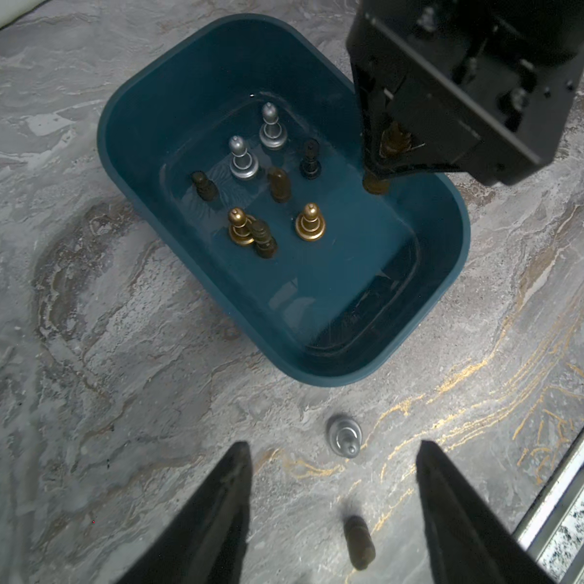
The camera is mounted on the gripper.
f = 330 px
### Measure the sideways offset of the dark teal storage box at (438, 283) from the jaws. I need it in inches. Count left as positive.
-2.6

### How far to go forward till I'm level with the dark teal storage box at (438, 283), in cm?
12.2

